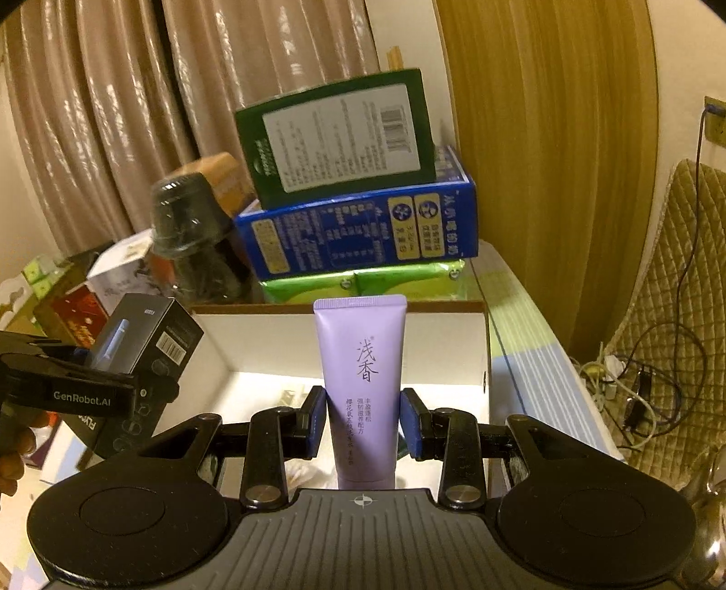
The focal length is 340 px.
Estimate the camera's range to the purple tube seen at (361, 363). Approximately 110 millimeters
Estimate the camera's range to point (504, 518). Approximately 46 millimeters
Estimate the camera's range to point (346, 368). Approximately 111 millimeters
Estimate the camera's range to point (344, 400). Approximately 115 millimeters
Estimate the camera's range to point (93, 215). Approximately 1307 millimeters
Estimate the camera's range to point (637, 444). Approximately 488 millimeters
